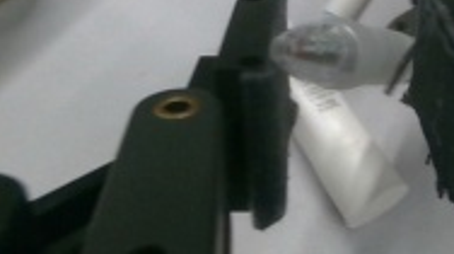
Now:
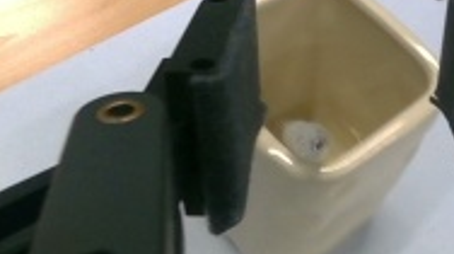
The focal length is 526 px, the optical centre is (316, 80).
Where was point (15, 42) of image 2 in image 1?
out of view
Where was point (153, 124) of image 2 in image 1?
on the gripper
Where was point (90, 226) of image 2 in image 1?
on the gripper
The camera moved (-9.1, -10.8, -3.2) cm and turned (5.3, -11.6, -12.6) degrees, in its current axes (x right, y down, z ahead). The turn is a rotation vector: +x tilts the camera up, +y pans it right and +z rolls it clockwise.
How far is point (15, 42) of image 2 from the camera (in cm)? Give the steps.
Match in image 1: out of view, so can't triangulate
Depth ≈ 32.9 cm
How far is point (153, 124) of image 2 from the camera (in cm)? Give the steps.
Match in image 1: it moves with the camera, so can't triangulate
Depth ≈ 7.6 cm
